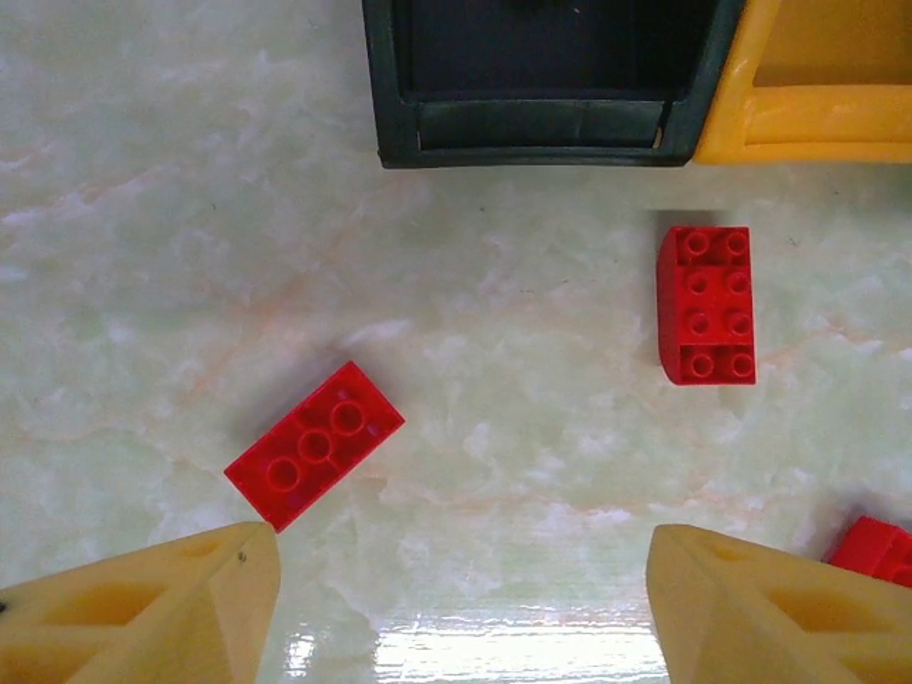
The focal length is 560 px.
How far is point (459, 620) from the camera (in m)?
0.230
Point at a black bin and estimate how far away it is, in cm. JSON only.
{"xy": [523, 67], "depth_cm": 24.4}
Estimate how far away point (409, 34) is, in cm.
23.3
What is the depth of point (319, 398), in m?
0.215
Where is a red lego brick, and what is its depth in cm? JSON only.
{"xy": [346, 419], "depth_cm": 21.5}
